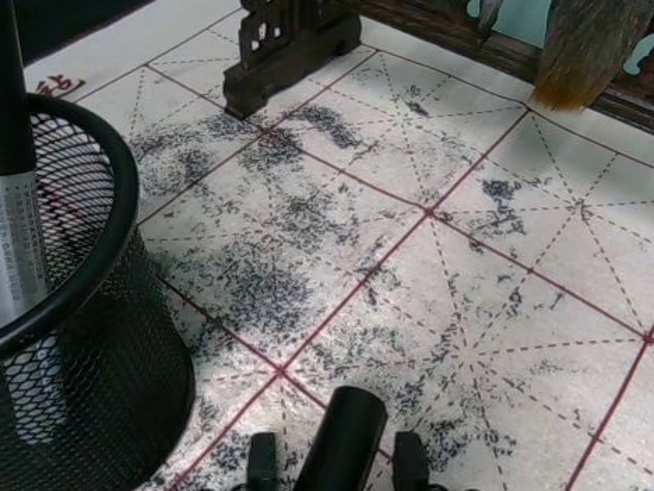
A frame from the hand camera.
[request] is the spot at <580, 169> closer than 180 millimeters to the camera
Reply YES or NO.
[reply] NO
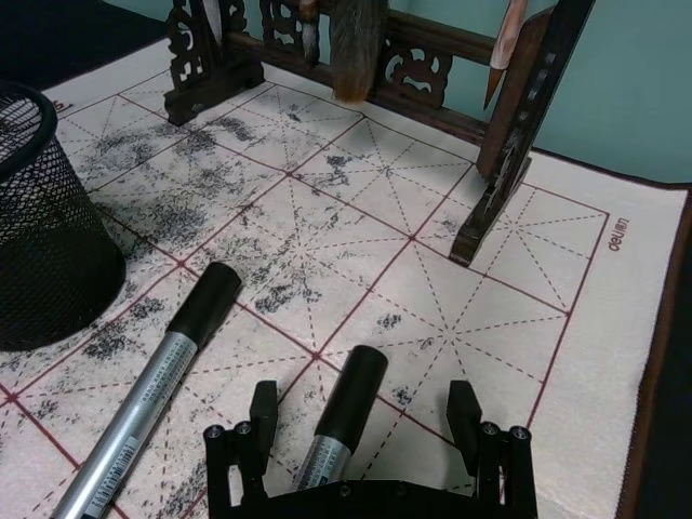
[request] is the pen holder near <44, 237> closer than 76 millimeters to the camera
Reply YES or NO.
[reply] NO
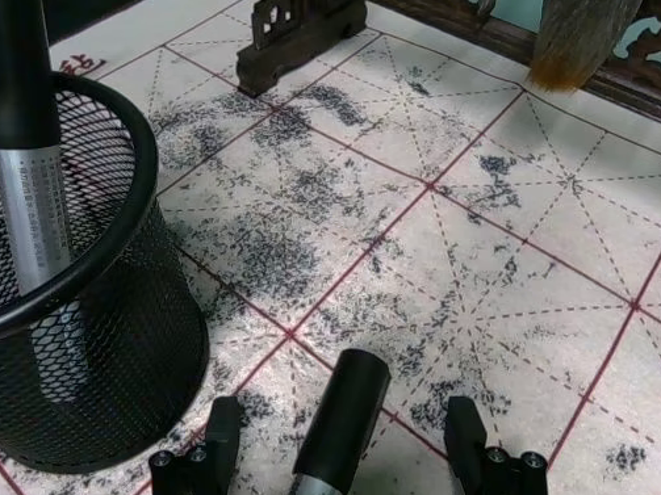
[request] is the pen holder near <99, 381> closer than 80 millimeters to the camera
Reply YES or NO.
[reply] NO
